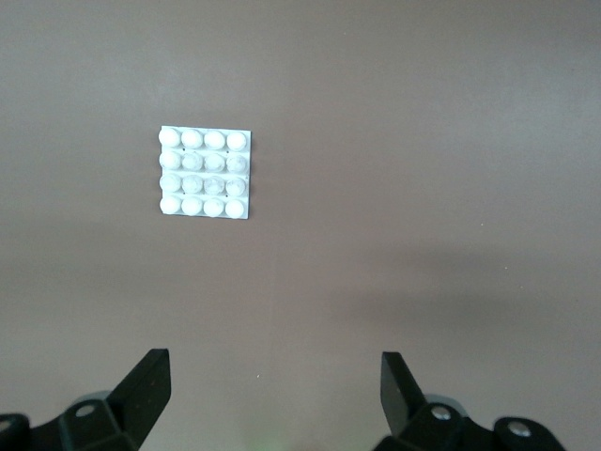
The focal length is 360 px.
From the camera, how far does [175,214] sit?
1.796 feet

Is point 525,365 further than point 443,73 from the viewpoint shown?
Yes

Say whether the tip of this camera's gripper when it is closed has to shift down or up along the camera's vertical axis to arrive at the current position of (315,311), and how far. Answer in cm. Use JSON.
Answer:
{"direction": "down", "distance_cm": 7.2}

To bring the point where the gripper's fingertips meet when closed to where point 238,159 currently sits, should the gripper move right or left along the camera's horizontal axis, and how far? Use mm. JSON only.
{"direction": "left", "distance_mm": 80}

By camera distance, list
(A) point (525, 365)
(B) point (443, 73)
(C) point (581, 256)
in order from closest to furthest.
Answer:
(B) point (443, 73)
(C) point (581, 256)
(A) point (525, 365)

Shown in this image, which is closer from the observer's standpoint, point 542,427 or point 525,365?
point 542,427

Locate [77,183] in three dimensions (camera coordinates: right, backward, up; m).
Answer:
(-0.339, -0.542, 0.065)

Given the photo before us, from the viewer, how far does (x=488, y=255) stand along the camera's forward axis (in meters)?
0.54

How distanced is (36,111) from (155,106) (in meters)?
0.18

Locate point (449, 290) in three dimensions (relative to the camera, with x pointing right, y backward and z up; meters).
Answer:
(0.225, -0.556, -0.098)

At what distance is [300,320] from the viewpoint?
57.3cm

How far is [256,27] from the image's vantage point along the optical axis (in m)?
0.49

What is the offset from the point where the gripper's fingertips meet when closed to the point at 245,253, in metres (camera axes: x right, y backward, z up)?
(-0.077, -0.392, 0.020)

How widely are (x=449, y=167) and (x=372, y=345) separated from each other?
29.7 cm

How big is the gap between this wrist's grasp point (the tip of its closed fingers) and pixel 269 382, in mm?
476

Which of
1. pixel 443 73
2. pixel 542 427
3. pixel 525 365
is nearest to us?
pixel 542 427

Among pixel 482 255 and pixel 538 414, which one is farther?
pixel 538 414

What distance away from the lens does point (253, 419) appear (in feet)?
2.00

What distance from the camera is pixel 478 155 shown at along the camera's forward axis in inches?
20.39

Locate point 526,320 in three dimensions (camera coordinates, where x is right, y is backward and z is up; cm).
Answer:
(34.8, -56.2, -14.6)

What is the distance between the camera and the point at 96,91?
1.694 feet

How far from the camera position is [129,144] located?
0.53 meters

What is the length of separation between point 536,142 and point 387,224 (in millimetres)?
239

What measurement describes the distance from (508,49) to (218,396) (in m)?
0.68

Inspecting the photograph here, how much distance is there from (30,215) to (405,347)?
61.8 centimetres

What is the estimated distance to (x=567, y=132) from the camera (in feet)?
1.67

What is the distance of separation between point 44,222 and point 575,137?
0.79 metres
